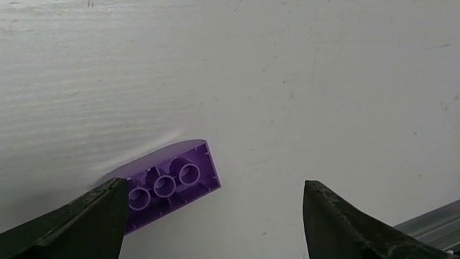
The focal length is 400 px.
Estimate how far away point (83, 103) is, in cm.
21.5
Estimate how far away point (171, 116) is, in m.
0.240
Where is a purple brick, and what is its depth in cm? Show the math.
Position in the image: (173, 175)
Opposite edges: (151, 153), (176, 209)
Size in pixels = sqrt((176 - 151)^2 + (209 - 153)^2) = 61 px
True size: about 3.6 cm
Depth = focal length * true size / size in pixels = 400 * 3.6 / 61 = 23.6 cm
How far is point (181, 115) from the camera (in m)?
0.244
